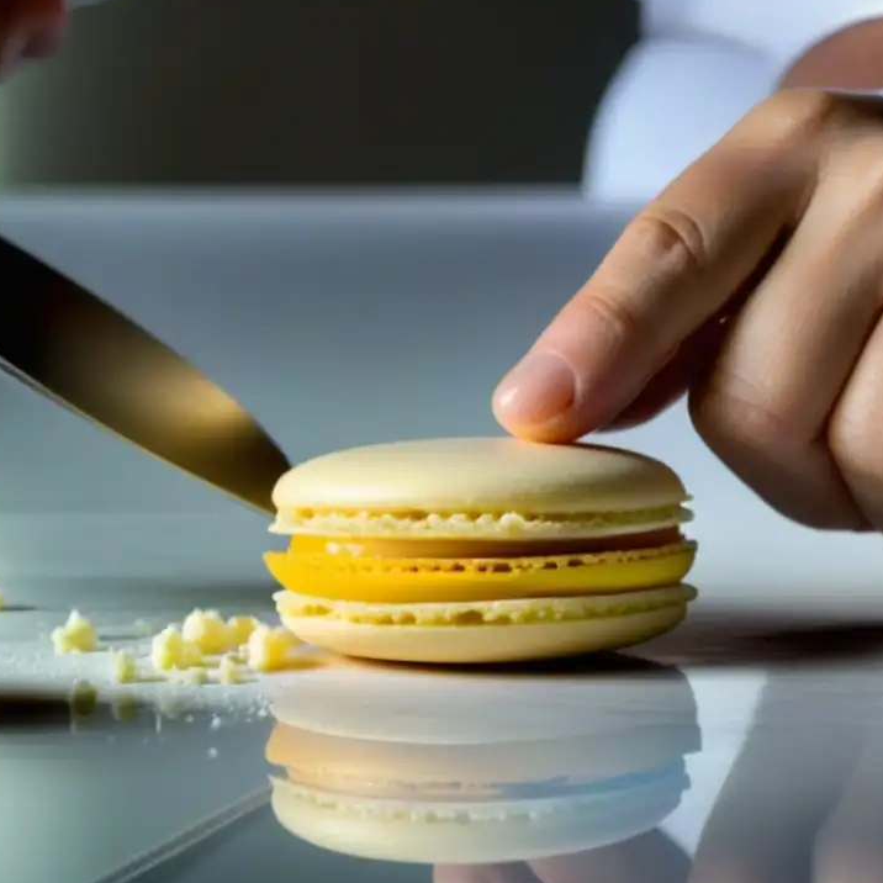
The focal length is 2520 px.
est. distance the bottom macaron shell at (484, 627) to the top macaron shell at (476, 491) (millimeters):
17
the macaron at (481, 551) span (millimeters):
55
